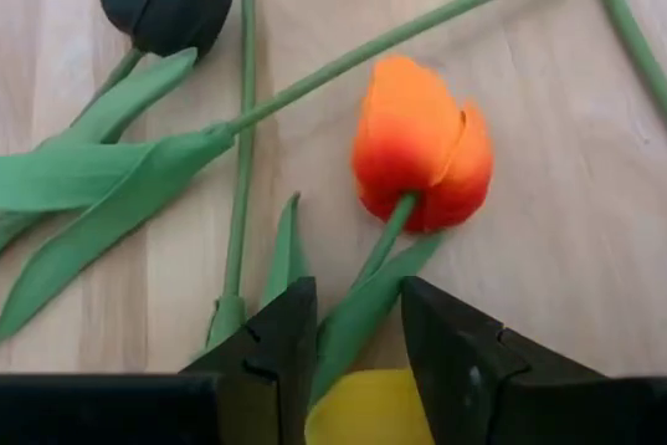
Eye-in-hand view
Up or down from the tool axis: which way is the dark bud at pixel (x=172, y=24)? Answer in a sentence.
For pointing at the dark bud at pixel (x=172, y=24), the required vertical shift in the gripper's frame is up.
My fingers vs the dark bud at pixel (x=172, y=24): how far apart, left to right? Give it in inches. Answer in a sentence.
Taken left-right from the claw, the dark bud at pixel (x=172, y=24) is located 2.3in to the left.
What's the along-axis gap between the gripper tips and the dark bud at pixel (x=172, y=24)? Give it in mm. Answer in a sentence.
The approach depth from the fingertips to the dark bud at pixel (x=172, y=24) is about 46mm.
